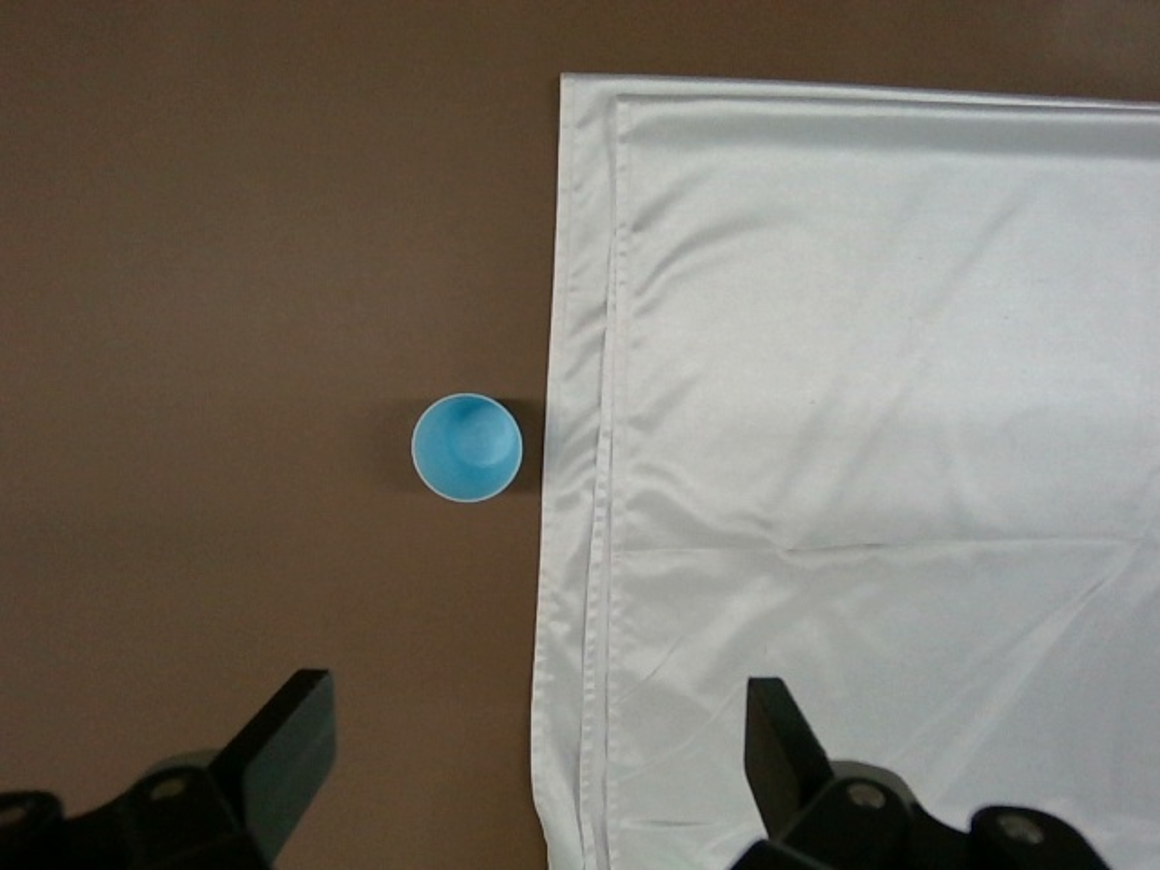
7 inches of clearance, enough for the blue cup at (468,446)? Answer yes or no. yes
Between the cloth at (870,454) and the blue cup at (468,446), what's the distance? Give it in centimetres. approx 32.9 centimetres
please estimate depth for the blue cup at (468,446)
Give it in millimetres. About 570 millimetres.
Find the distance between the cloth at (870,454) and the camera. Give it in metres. It's roughly 0.575 metres from the lens.
